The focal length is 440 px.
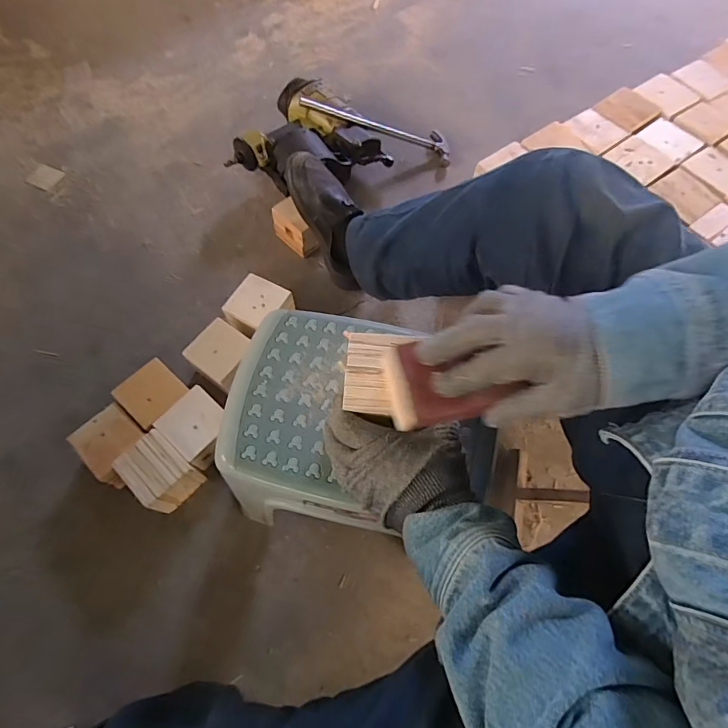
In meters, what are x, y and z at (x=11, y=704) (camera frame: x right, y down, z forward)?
(-0.522, 0.505, 0.657)

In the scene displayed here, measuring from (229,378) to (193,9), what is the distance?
1.264 m

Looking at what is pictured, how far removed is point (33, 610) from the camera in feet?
2.284

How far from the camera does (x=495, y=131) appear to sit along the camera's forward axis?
3.668 feet

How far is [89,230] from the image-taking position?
3.249ft

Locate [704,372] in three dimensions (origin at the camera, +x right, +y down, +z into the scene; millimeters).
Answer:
(246, 6, 320)

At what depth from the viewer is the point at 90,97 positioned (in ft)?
3.839

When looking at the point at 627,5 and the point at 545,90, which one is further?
the point at 627,5

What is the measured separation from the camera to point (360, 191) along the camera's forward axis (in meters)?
1.037

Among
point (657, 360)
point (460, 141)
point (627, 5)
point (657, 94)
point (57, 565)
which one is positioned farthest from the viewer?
point (627, 5)

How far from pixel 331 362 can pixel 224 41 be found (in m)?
1.262

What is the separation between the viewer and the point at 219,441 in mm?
503

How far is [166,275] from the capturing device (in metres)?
0.938

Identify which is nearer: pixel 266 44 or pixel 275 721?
pixel 275 721

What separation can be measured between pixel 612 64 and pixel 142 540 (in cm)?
174.6

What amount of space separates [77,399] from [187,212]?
47.5 centimetres

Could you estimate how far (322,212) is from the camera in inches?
33.08

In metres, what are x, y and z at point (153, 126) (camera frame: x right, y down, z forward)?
(-0.540, -0.609, 1.136)

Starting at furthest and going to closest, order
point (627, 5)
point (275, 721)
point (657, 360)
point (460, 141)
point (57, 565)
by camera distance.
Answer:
point (627, 5) → point (460, 141) → point (57, 565) → point (275, 721) → point (657, 360)

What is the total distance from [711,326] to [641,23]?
1.625 meters

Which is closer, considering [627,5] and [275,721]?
[275,721]

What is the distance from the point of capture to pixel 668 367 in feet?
1.047

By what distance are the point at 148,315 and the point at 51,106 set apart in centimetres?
74.0
